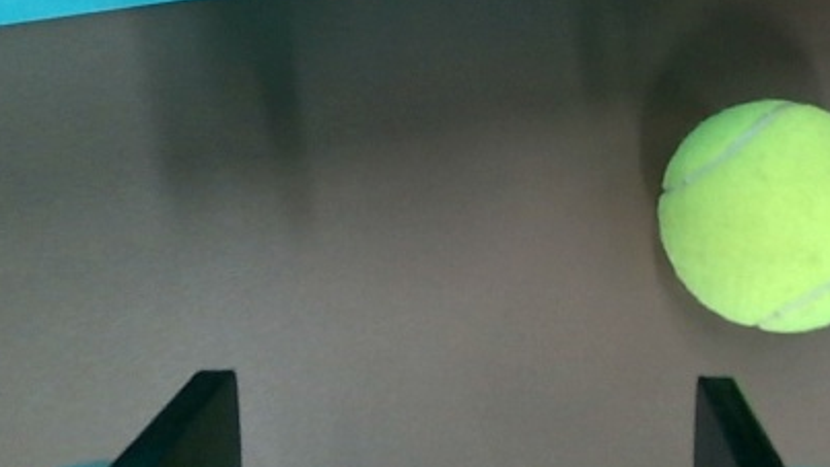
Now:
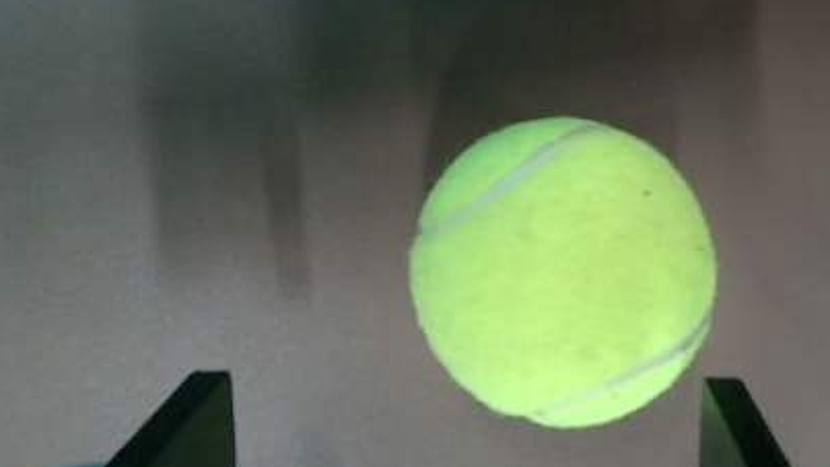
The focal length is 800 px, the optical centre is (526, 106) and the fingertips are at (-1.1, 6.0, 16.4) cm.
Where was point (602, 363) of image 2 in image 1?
[826, 267]
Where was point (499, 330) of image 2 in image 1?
[746, 246]
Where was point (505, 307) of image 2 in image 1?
[750, 228]
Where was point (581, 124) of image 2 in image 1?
[782, 102]
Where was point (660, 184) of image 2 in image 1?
out of view
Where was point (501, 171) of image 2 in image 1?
[732, 136]
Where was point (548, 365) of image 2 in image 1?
[786, 270]
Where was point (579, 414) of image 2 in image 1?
[809, 315]
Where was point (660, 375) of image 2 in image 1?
out of view
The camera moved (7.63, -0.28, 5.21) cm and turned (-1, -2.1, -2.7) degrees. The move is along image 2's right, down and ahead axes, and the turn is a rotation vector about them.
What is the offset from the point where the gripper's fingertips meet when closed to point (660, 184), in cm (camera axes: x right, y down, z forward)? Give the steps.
Same point in image 1: out of view, so can't triangulate
Depth by eye: about 16.0 cm
Right of the camera = (x - centre x) * depth / focal length = (660 - 526) * 16.0 / 800 = 2.7 cm
Down from the camera = (y - centre y) * depth / focal length = (184 - 106) * 16.0 / 800 = 1.6 cm
Offset = (right, down, depth) - fingertips = (2.7, 1.6, 16.0) - (-1.1, 6.0, 16.4) = (3.8, -4.4, -0.4) cm
Is that point where the fingertips would close? no
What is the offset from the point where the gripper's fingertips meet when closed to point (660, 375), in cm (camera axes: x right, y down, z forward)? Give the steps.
Same point in image 1: out of view, so can't triangulate
Depth by eye: about 15.7 cm
Right of the camera = (x - centre x) * depth / focal length = (660 - 526) * 15.7 / 800 = 2.6 cm
Down from the camera = (y - centre y) * depth / focal length = (375 - 106) * 15.7 / 800 = 5.3 cm
Offset = (right, down, depth) - fingertips = (2.6, 5.3, 15.7) - (-1.1, 6.0, 16.4) = (3.7, -0.7, -0.7) cm
Is that point where the fingertips would close? maybe
